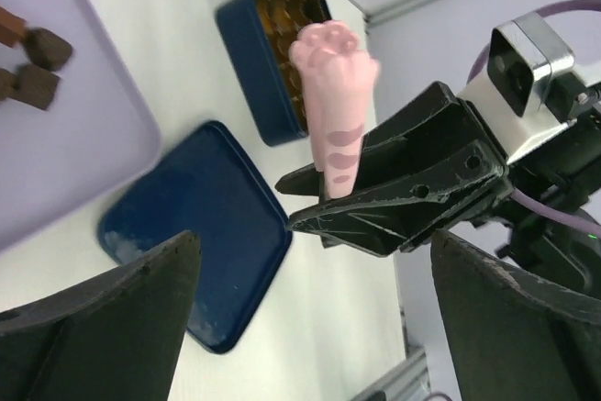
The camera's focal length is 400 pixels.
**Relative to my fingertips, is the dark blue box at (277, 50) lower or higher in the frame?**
higher

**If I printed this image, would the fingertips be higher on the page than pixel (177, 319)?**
yes

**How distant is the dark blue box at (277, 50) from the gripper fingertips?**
15.4 in

